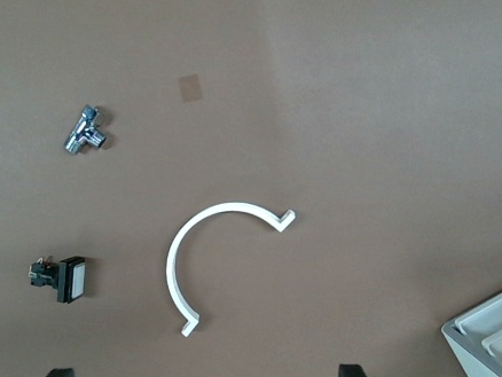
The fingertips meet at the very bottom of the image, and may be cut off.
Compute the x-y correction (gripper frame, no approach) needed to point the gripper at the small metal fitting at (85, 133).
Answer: left by 168 millimeters; up by 118 millimeters
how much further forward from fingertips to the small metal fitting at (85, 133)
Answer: 364 millimeters
